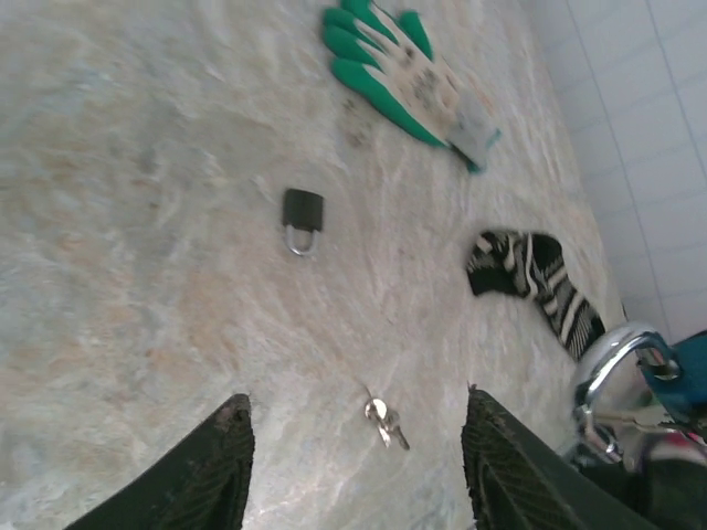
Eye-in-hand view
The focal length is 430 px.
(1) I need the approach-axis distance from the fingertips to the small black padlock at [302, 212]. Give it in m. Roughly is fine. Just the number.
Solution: 0.24
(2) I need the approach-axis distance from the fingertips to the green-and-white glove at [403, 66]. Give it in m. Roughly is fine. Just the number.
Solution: 0.38
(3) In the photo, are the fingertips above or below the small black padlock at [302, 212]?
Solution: Below
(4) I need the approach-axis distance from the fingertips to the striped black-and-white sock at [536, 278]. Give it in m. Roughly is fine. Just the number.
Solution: 0.35
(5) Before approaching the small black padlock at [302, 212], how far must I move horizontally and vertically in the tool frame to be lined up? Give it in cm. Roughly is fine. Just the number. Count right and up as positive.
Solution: (-4, -4)
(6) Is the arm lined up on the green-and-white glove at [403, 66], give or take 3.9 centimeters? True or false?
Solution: False
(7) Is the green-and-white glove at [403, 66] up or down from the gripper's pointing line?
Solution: up
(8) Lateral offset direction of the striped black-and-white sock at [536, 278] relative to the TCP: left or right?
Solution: right
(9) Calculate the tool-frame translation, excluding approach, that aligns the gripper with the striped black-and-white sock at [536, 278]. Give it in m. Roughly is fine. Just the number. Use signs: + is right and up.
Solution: (0.20, -0.16)
